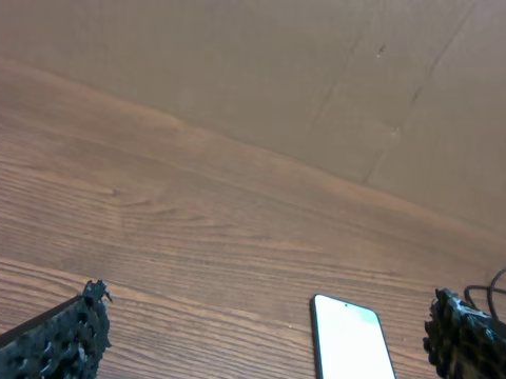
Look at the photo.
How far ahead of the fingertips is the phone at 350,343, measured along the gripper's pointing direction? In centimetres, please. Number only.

15.3

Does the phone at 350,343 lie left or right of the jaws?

right

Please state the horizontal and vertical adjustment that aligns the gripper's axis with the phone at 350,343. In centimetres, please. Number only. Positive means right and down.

(7.3, 19.8)

